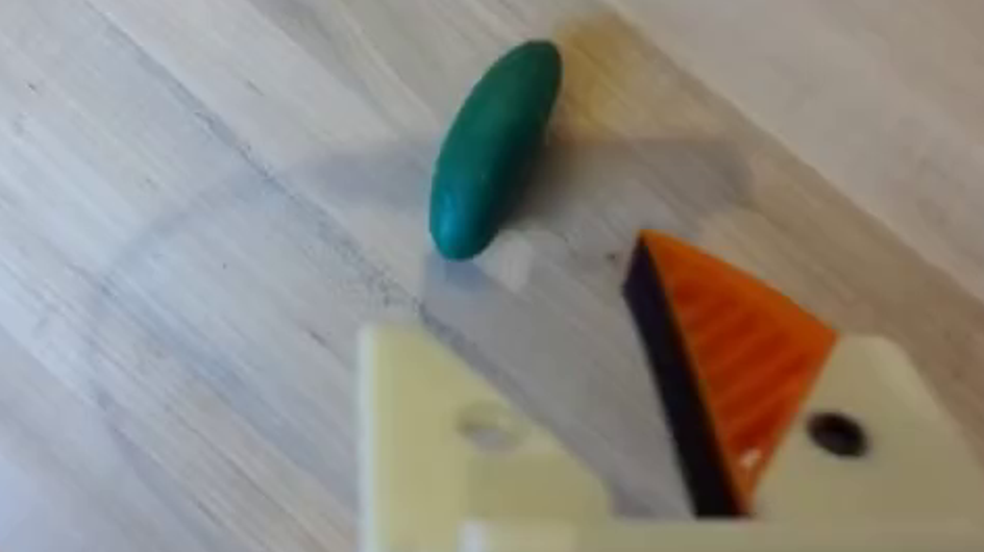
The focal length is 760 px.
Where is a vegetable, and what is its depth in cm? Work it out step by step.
Position in the image: (497, 146)
Edge pixels: (448, 259), (535, 41)
Apparent size = √((535 - 448)² + (259 - 41)²) = 235 px
Physical size ≈ 9.2 cm
Distance = focal length · physical size / apparent size = 760 · 9.2 / 235 = 29.8 cm
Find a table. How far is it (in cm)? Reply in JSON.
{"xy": [46, 192], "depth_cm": 35.1}
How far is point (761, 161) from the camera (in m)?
0.302
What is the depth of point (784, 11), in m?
0.305
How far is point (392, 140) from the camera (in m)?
0.326
